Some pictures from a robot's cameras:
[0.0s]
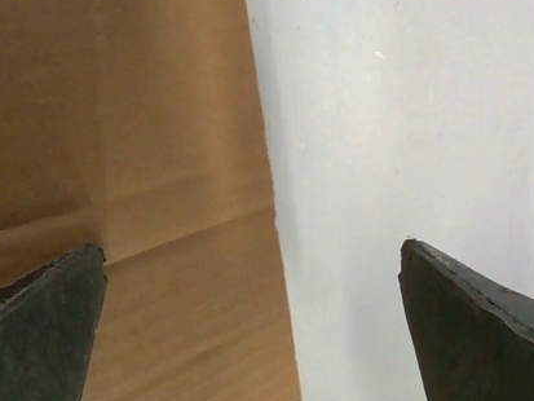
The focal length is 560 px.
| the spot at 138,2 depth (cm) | 15.7 |
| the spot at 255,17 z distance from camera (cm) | 24.1 |
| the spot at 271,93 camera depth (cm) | 24.9 |
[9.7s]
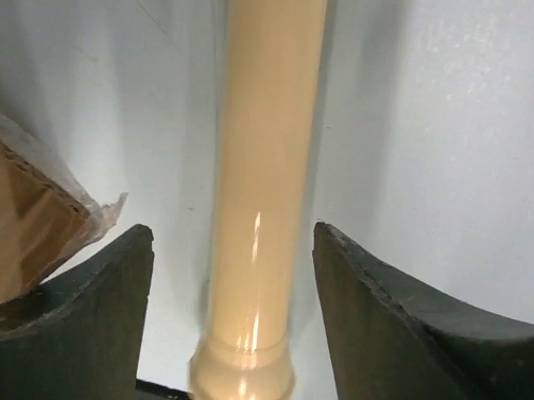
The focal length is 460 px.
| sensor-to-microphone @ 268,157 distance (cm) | 15.0 |
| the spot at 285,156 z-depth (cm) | 15.1 |
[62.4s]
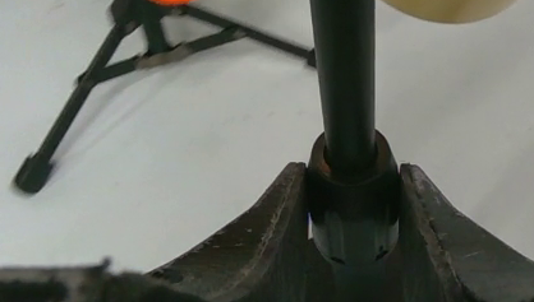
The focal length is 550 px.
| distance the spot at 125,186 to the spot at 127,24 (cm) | 9.4 |
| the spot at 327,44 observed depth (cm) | 9.6 |
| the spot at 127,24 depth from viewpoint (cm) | 33.4 |
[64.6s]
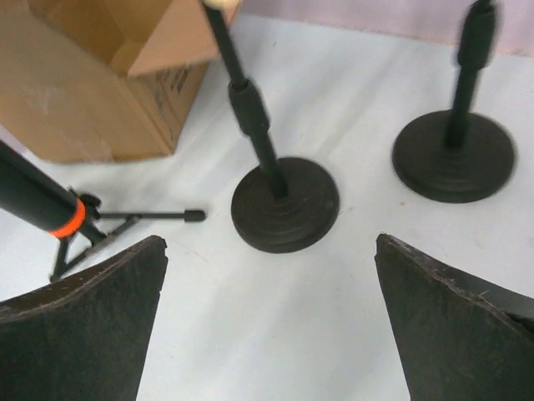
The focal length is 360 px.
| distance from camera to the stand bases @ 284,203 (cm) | 34.9 |
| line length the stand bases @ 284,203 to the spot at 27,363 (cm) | 29.1 |
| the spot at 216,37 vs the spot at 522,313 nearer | spot at 522,313 |
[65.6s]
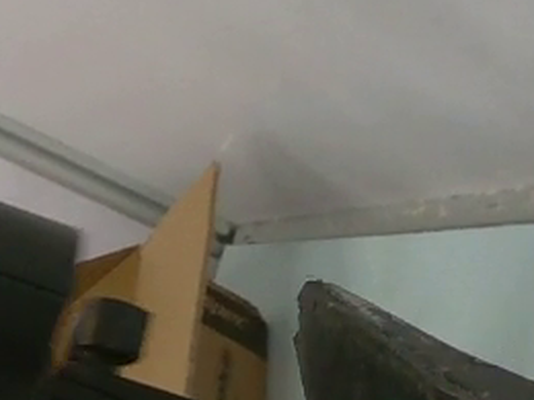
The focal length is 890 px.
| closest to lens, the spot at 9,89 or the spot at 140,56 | spot at 140,56 |
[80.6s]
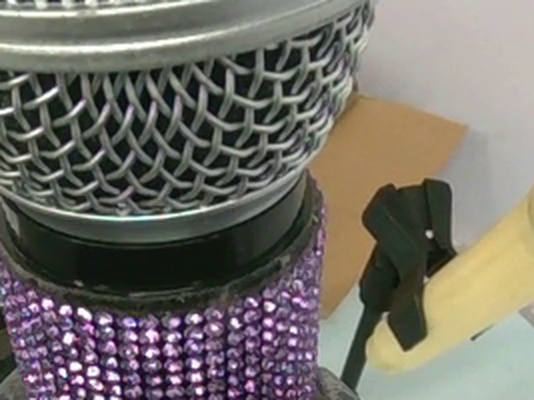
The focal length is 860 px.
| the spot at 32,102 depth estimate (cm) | 7.3 |
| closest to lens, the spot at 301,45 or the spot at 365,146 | spot at 301,45 |
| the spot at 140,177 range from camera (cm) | 7.9 |
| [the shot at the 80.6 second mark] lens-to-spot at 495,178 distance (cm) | 84.8 |
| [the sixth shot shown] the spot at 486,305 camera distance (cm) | 36.3 |
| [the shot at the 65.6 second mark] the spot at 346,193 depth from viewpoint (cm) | 64.2 |
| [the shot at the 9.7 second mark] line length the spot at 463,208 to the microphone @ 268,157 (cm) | 8.3 |
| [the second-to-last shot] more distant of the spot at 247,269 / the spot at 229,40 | spot at 247,269 |
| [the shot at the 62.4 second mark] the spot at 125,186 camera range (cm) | 32.3 |
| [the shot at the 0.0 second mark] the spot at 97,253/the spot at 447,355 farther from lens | spot at 97,253 |
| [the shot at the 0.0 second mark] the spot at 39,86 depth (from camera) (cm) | 13.8 |
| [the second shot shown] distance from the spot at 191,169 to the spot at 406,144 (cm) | 8.9 |
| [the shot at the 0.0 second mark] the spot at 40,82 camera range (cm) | 13.8 |
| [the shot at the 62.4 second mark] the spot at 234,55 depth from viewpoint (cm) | 37.7 |
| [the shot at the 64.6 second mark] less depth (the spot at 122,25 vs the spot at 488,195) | spot at 488,195 |
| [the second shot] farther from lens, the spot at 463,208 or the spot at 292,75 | spot at 463,208 |
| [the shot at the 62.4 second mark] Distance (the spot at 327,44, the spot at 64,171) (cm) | 26.8 |
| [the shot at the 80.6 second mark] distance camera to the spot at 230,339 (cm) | 9.4 |
